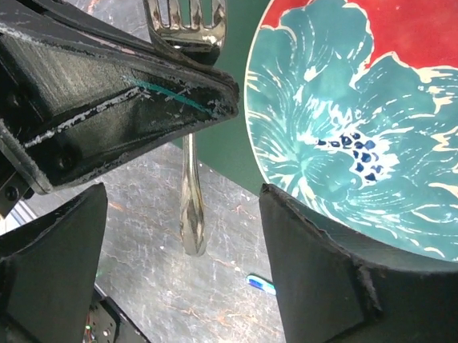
Along the gripper's pointing direction, would the silver fork lie beyond a 3 cm advance? Yes or no?
Answer: yes
